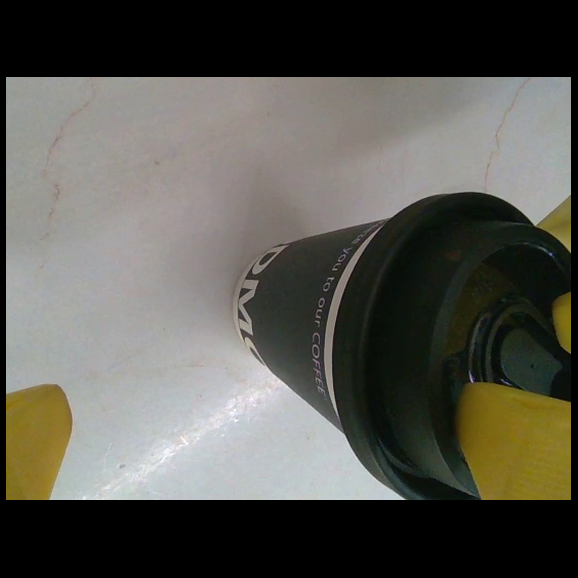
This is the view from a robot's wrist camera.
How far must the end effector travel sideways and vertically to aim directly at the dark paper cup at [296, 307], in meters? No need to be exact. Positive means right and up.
[0.01, 0.00]
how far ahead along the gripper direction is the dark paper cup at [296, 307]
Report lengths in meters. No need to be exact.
0.04
